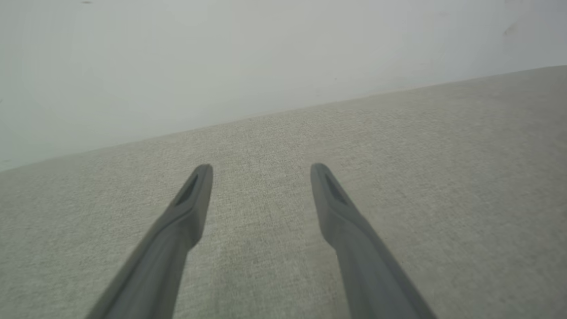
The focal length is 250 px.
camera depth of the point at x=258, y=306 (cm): 12.0
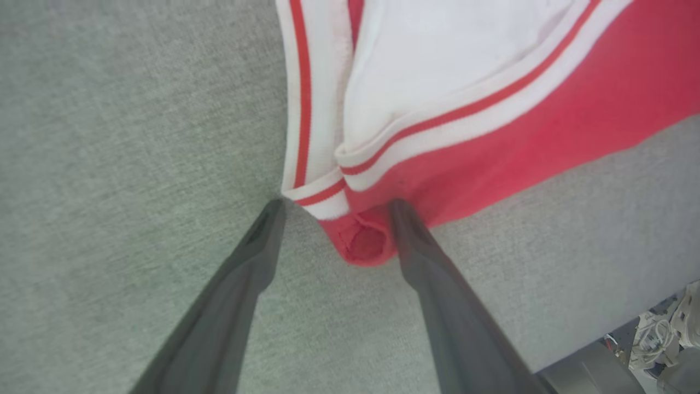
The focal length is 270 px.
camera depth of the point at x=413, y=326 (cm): 12.4
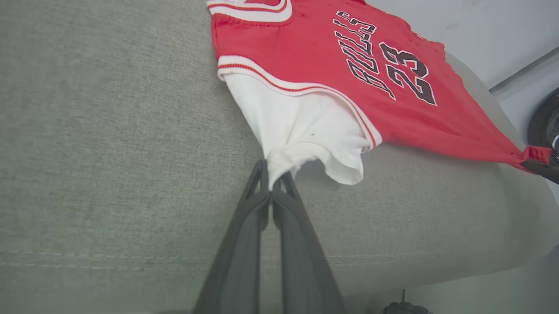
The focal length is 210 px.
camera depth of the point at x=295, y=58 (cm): 21.0
